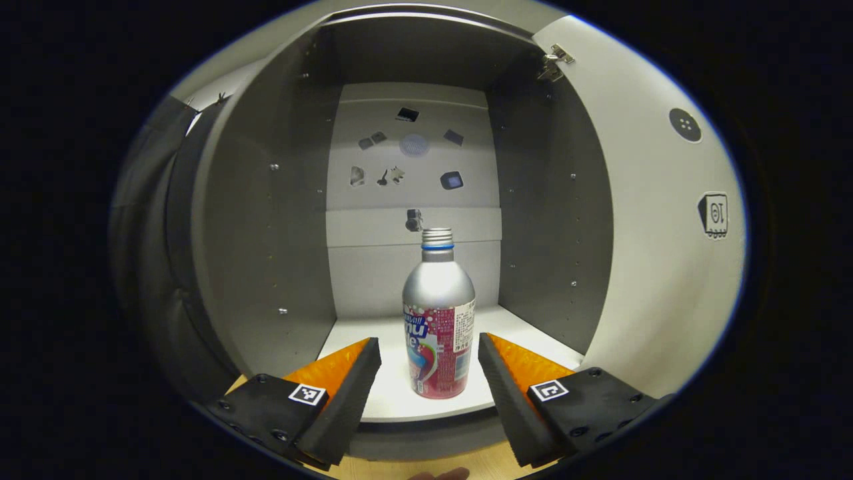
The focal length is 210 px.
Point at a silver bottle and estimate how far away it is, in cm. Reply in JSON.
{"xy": [438, 320], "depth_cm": 15.2}
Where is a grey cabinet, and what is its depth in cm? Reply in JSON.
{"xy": [266, 233], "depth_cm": 16.8}
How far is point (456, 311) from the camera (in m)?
0.154
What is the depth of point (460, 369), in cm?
16.5
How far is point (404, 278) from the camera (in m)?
0.415
